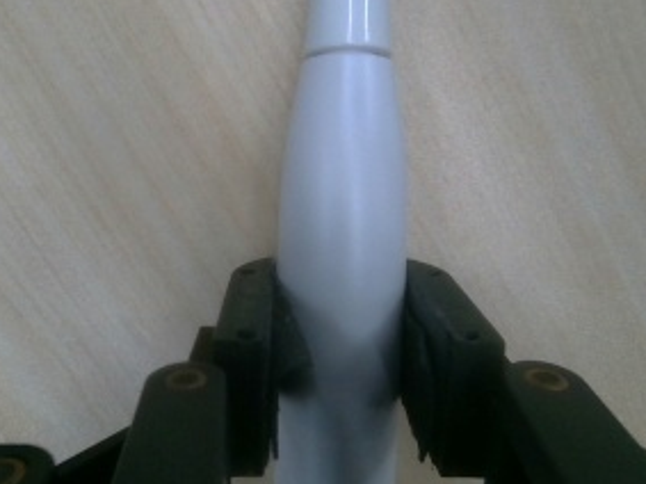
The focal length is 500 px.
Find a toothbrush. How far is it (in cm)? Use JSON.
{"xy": [341, 254], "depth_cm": 8.1}
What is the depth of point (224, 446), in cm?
5.8
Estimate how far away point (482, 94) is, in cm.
10.3
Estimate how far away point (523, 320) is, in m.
0.114
